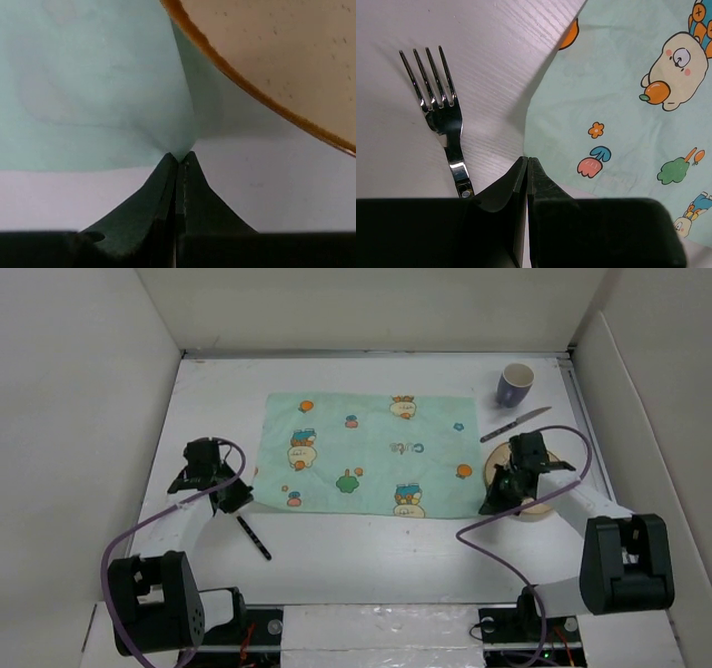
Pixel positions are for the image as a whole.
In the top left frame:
- lens-to-point [280, 179] distance (meters): 0.161
- range to point [25, 125] (meters): 0.191
- point [179, 77] vs point [301, 70] farther: point [179, 77]
- point [164, 177] camera range (meters): 0.115
- point [25, 48] camera range (meters): 0.160
- line length point [48, 177] to point [164, 177] (meters): 0.118
